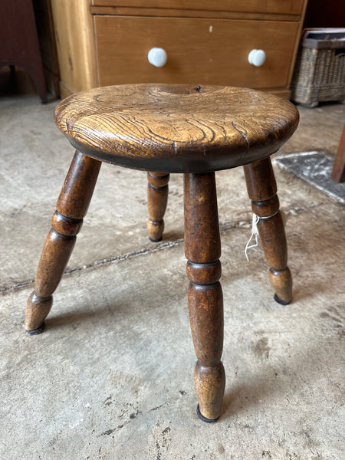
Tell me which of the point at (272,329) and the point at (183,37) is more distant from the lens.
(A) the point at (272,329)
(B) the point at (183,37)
B
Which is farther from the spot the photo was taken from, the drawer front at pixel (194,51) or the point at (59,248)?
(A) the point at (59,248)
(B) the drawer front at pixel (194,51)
B
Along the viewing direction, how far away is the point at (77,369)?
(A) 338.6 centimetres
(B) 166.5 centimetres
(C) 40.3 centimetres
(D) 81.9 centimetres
D
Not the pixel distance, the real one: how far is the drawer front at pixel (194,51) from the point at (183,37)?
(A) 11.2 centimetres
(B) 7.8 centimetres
B
